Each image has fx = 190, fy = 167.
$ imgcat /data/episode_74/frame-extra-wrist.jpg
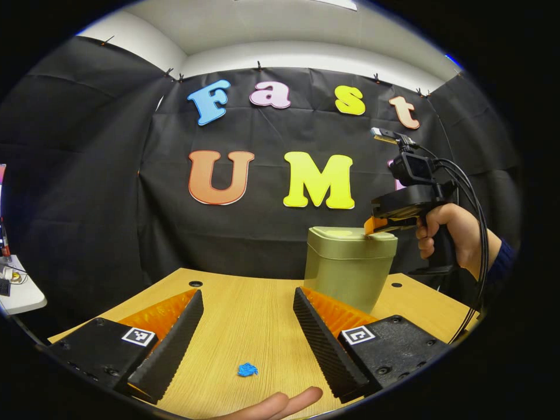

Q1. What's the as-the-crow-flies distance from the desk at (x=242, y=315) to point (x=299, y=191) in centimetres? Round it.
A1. 61

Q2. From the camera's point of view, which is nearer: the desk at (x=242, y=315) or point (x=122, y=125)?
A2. desk at (x=242, y=315)

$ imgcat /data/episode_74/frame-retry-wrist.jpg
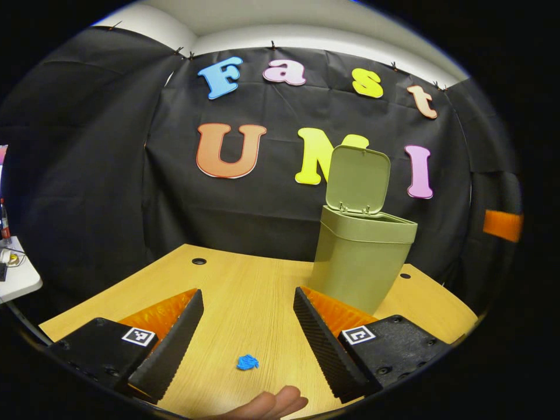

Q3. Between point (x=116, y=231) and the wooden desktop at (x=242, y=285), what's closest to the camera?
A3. wooden desktop at (x=242, y=285)

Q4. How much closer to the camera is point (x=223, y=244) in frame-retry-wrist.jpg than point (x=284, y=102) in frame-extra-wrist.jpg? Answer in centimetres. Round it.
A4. 12

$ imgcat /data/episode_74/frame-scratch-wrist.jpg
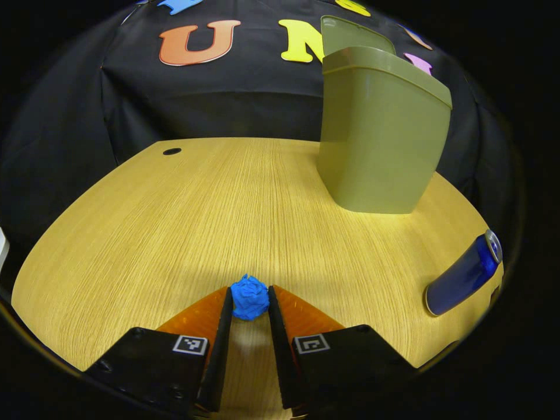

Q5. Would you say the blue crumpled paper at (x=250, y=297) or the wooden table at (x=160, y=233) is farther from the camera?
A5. wooden table

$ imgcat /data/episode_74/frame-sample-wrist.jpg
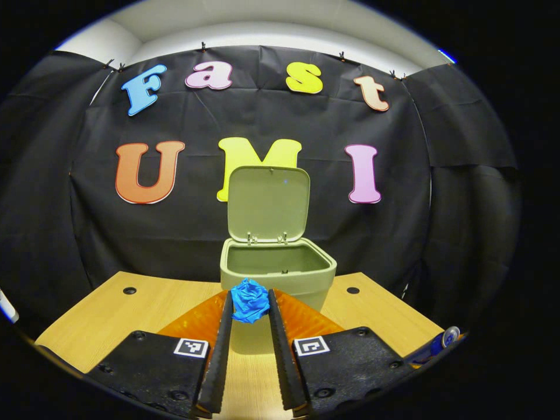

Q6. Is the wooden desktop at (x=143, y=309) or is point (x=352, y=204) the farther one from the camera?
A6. point (x=352, y=204)

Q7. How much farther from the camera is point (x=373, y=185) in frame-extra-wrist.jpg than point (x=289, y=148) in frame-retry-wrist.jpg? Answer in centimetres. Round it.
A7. 14

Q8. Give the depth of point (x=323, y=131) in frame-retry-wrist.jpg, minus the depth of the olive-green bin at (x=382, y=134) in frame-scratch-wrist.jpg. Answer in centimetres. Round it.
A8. 58

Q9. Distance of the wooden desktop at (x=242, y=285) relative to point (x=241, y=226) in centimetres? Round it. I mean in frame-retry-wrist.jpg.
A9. 33

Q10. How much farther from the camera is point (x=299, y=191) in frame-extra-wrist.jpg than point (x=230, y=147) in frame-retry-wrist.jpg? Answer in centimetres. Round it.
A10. 12

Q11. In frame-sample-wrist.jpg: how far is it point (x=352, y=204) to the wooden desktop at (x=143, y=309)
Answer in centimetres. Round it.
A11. 94

